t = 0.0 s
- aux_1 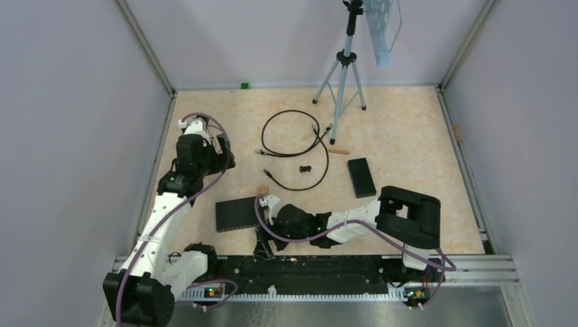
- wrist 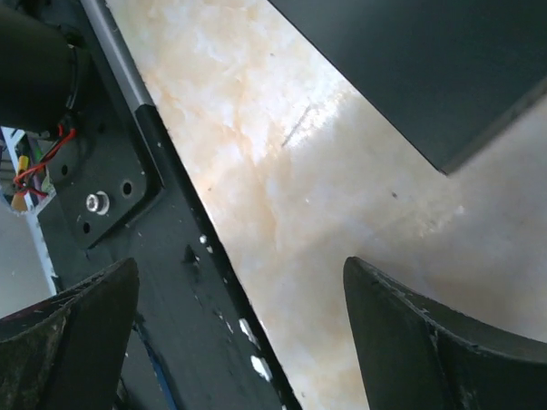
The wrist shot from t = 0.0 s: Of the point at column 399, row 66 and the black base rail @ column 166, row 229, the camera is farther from the black base rail @ column 166, row 229.
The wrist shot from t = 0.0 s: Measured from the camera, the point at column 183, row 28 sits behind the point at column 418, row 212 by 5.5 centimeters.
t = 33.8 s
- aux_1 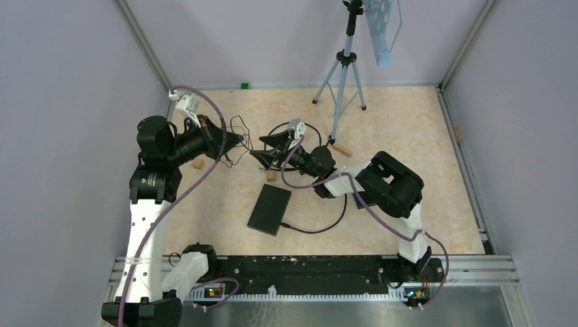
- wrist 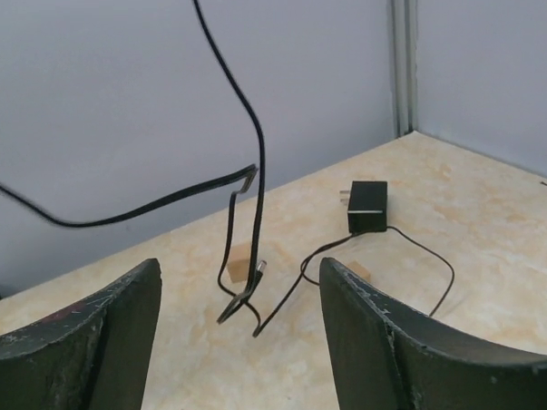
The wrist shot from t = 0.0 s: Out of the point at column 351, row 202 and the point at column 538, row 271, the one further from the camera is the point at column 351, row 202.
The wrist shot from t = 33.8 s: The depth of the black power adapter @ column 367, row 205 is 46.6 centimeters.
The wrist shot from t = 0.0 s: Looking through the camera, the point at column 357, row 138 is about 15.3 centimeters away.
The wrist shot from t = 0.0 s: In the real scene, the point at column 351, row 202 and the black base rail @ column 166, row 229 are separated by 9.7 centimeters, point to point.
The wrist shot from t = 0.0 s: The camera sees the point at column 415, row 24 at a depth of 14.2 centimeters.
